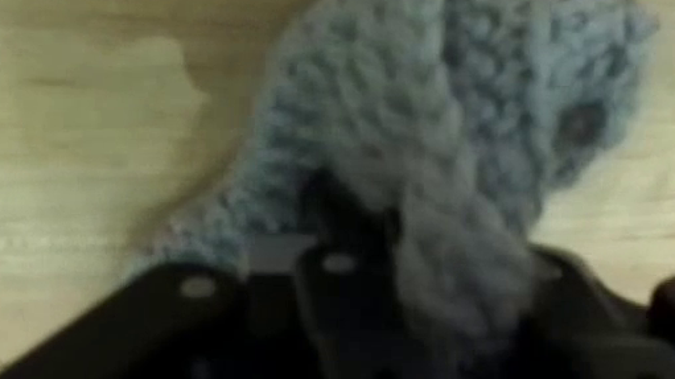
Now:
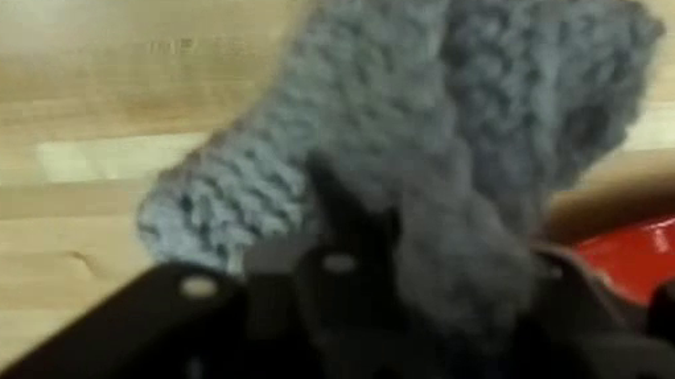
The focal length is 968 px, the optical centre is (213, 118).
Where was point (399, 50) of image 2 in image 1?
moved
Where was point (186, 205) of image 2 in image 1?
moved
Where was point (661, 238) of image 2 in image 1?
out of view
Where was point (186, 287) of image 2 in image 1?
on the gripper
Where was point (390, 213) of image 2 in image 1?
on the gripper
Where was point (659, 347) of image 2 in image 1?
on the gripper
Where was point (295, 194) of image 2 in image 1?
moved
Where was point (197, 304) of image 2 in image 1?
on the gripper
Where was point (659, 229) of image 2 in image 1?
out of view
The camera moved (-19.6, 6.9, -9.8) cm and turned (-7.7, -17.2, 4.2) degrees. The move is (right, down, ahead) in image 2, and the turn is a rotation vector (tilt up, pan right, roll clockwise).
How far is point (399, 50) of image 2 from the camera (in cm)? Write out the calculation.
In image 1: it moved, so can't triangulate
Depth by eye: about 13.4 cm
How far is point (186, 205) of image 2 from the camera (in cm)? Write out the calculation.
In image 1: it moved, so can't triangulate
Depth by eye: about 16.7 cm
